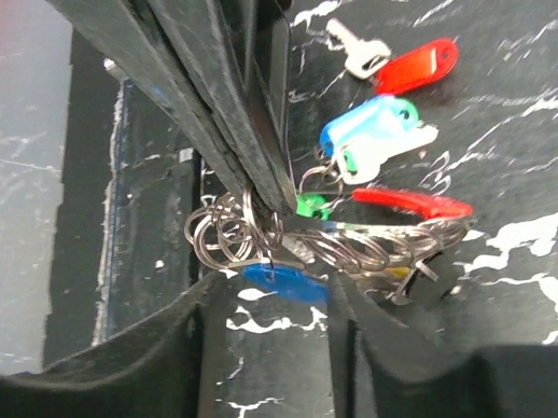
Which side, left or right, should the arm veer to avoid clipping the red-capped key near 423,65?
Left
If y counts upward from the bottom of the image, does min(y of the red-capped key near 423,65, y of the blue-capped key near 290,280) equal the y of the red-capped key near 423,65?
No
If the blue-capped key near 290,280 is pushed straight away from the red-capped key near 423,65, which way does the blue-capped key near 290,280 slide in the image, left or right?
Left
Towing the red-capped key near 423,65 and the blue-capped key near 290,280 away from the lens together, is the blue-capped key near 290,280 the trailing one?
Yes
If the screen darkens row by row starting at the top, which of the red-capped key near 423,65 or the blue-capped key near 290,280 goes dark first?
The red-capped key
